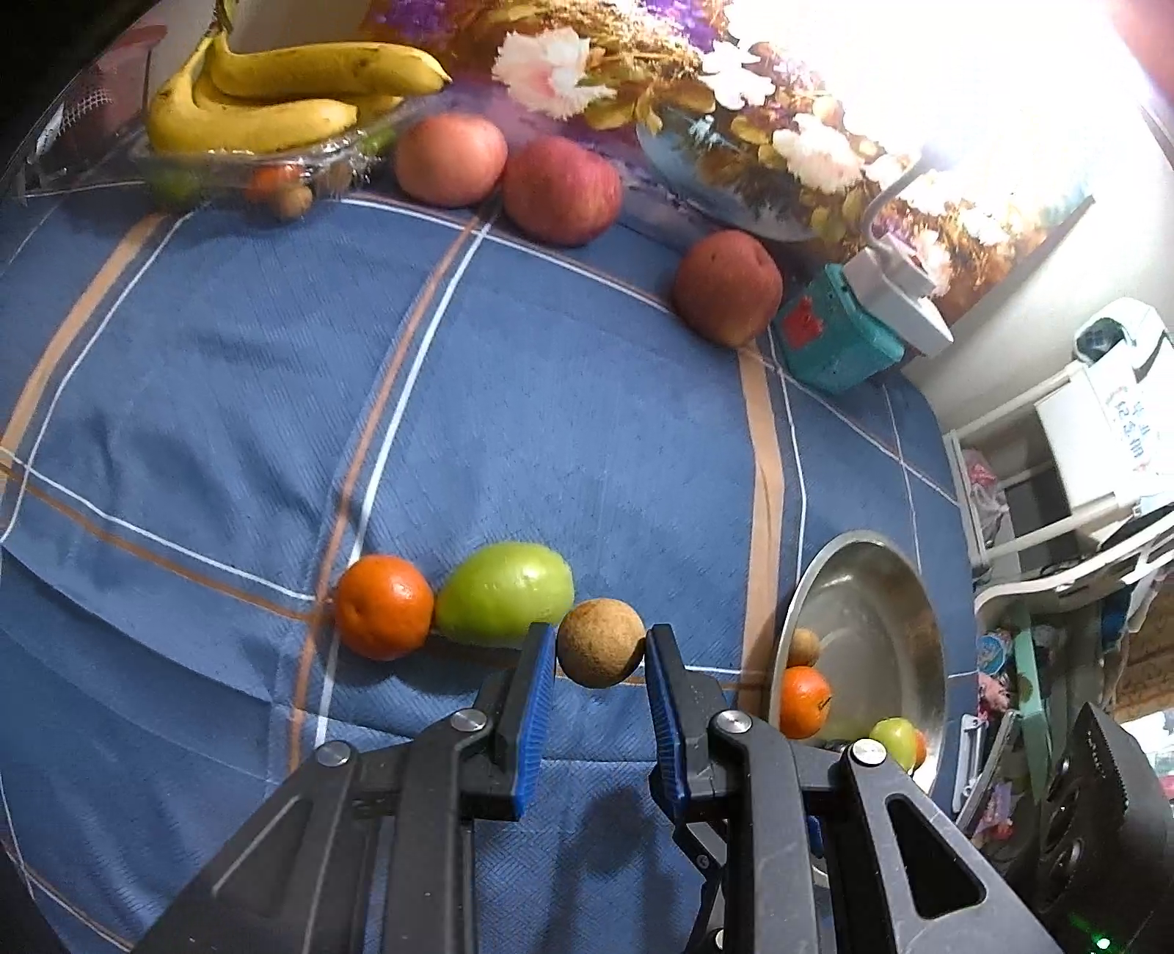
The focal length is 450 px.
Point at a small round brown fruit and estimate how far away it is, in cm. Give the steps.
Location: (600, 643)
Edges: (601, 598), (601, 688)
Size in pixels = 688 - 598 = 90 px
Real size: about 2.5 cm
Depth = focal length * real size / size in pixels = 450 * 2.5 / 90 = 12.5 cm
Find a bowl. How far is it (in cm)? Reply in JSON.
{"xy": [866, 579], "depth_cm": 27.7}
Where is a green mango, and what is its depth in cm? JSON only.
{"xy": [507, 593], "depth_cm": 14.4}
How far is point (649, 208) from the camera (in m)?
0.287
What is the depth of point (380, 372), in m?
0.179
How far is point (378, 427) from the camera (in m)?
0.173
